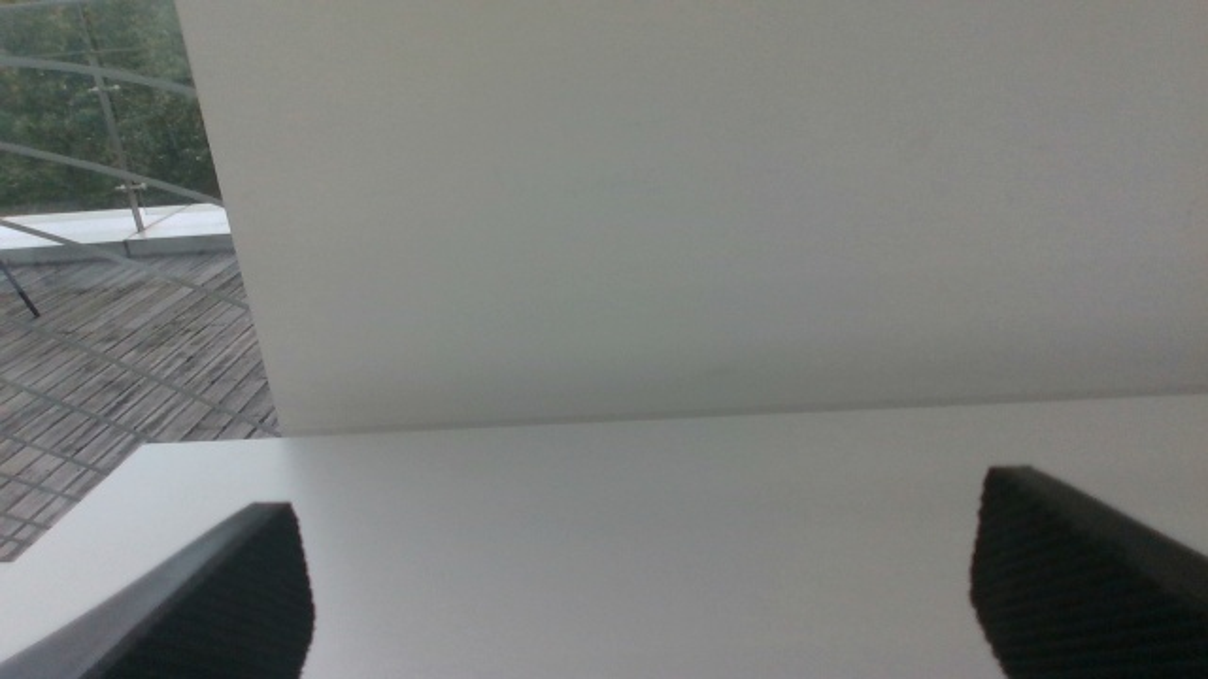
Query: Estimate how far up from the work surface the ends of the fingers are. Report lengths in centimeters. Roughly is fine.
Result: 21 centimetres
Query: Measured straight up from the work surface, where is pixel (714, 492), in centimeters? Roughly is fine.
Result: 0 centimetres
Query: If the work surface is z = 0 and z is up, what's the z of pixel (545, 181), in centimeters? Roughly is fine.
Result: 16 centimetres
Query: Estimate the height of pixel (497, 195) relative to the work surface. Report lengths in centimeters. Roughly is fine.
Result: 15 centimetres
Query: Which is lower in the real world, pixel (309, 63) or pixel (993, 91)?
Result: pixel (993, 91)
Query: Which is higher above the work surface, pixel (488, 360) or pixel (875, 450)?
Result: pixel (488, 360)
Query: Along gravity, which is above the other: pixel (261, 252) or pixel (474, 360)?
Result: pixel (261, 252)
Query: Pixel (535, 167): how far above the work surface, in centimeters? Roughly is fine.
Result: 17 centimetres
